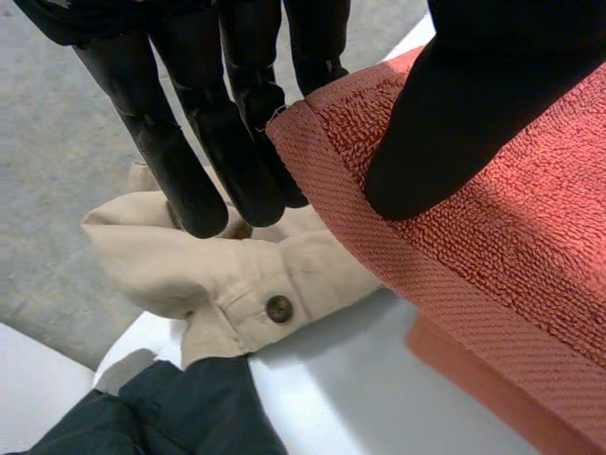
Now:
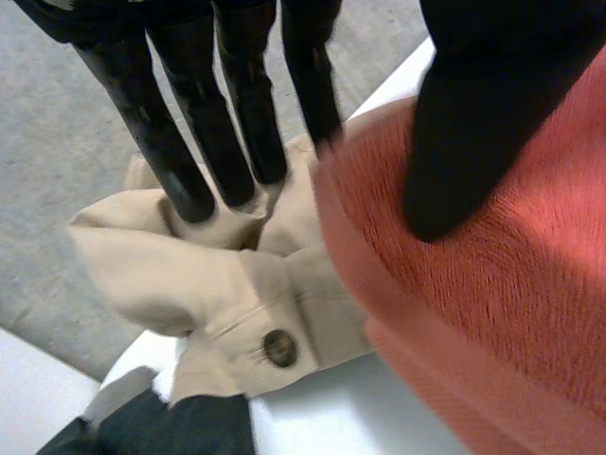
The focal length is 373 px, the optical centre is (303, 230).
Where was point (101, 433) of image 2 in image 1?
[123, 396]
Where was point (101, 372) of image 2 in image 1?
[94, 361]
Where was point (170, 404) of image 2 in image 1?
[183, 367]
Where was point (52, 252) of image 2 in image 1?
[47, 249]
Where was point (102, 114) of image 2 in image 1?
[95, 121]
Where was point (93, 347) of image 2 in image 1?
[86, 338]
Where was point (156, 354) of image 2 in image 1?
[152, 339]
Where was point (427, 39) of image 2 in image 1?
[387, 54]
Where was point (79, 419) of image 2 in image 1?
[96, 390]
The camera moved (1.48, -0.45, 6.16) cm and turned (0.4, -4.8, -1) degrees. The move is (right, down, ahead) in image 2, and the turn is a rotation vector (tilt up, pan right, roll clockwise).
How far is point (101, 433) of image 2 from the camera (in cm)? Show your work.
Same point in image 1: (123, 396)
Lens distortion: small
Corrected for the turn = (123, 396) rotated by (-0.4, 4.8, 1) degrees = (157, 390)
Parallax in x = 157 − 101 = 56 px
Pixels from centre = 157 − 303 = -146 px
Depth = (focal length × move right − pixels from centre × move ahead) / parallax = (373 × 1.48 − (-146) × 6.16) / 56 = (552.04 − (-899.36)) / 56 = 1451.4 / 56 = 25.9 cm
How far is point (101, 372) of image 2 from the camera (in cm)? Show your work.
Same point in image 1: (94, 361)
Lens distortion: small
Corrected for the turn = (94, 361) rotated by (-0.4, 4.8, 1) degrees = (131, 355)
Parallax in x = 131 − 101 = 30 px
Pixels from centre = 131 − 303 = -172 px
Depth = (focal length × move right − pixels from centre × move ahead) / parallax = (373 × 1.48 − (-172) × 6.16) / 30 = (552.04 − (-1059.52)) / 30 = 1611.56 / 30 = 53.7 cm
